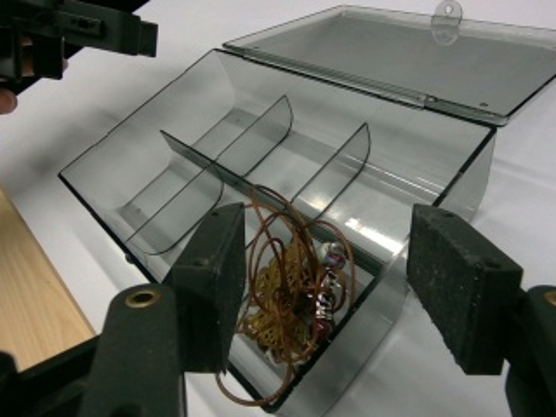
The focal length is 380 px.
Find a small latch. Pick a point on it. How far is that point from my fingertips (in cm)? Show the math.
Where the fingertips would meet: at (324, 237), depth ~ 11.2 cm
Small latch: at (447, 23), depth ~ 25.9 cm
Forward = object depth - fingertip depth = 25.9 - 11.2 = 14.7 cm
Right of the fingertips ~ 9.7 cm
Down from the fingertips ~ -13.7 cm
Distance = sqrt(forward**2 + right**2 + down**2) = sqrt(14.7**2 + 9.7**2 + (-13.7)**2) = 22.3 cm
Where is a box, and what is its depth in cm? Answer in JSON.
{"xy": [343, 108], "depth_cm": 19.1}
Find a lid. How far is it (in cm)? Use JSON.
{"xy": [464, 68], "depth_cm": 22.6}
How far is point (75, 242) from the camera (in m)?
0.24
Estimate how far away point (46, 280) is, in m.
0.26
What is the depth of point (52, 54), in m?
0.27
